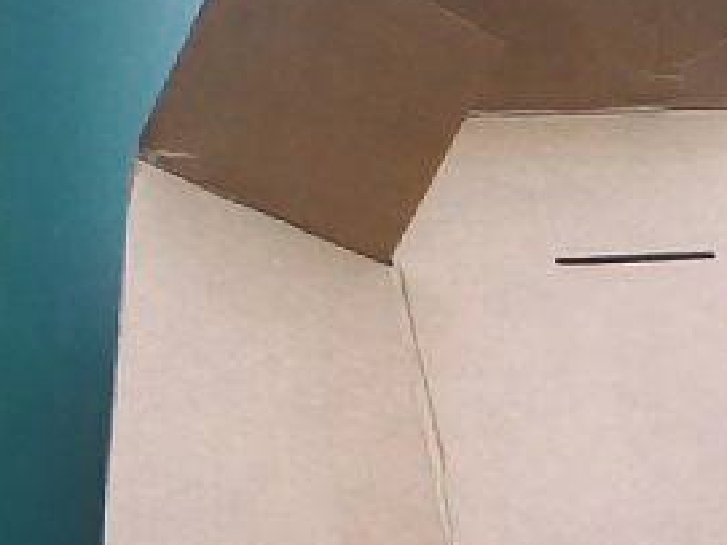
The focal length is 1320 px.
> what is distance of the point at (446, 87) to the camera
I need it in cm.
about 44.1cm
> Please tell me the depth of the point at (449, 240) as seen from the camera. I need it in cm.
about 49.4cm
> distance from camera to the point at (484, 285), in cm?
about 47.2cm
> The point at (484, 285) is how far from the point at (419, 135), in cm?
about 6.1cm
> How far is the point at (693, 315) from me, looking through this camera, in cm?
about 45.9cm
> How far is the point at (693, 315) to the point at (446, 87), in cm?
about 11.8cm
